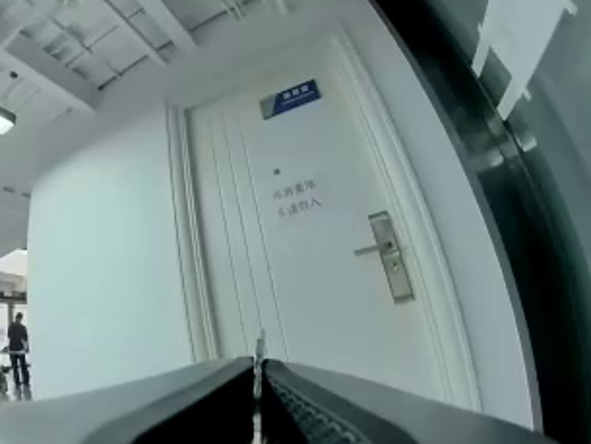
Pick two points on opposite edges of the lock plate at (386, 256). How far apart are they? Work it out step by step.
Physical size ~ 32.1 cm
Edge pixels: (378, 215), (405, 300)
Apparent size = sqrt((405 - 378)**2 + (300 - 215)**2) = 89 px
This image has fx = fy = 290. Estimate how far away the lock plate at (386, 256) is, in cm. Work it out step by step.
Distance from the camera = focal length * physical size / apparent size = 290 * 32.1 / 89 = 104.6 cm
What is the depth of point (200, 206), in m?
1.351
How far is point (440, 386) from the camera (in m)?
0.840
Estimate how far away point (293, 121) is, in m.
1.269
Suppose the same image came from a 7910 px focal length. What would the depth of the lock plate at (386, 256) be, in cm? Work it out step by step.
Distance from the camera = focal length * physical size / apparent size = 7910 * 32.1 / 89 = 2852.9 cm
